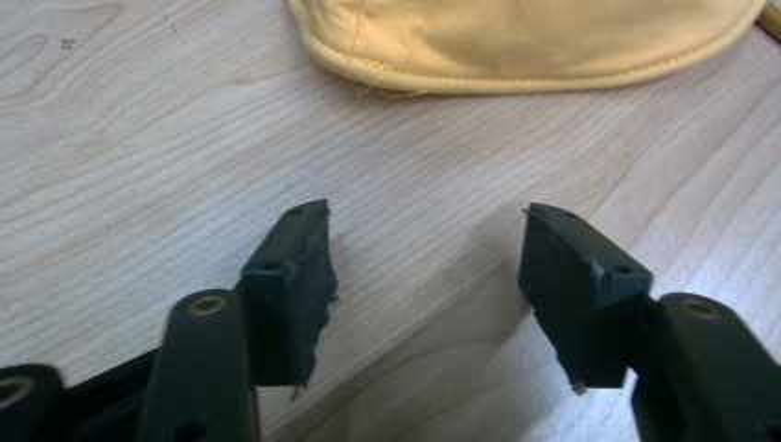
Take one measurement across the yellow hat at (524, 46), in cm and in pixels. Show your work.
Actual size ~ 12.6 cm
Opposite edges: (306, 46), (724, 46)
Size in the image = 724 - 306 = 418 px
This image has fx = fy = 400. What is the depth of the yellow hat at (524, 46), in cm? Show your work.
Distance from the camera = focal length * actual size / size in the image = 400 * 12.6 / 418 = 12.1 cm
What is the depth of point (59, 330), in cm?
10.4
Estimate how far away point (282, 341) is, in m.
0.071
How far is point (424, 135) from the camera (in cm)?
12.2
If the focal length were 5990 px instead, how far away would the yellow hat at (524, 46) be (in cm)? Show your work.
Distance from the camera = focal length * actual size / size in the image = 5990 * 12.6 / 418 = 180.6 cm
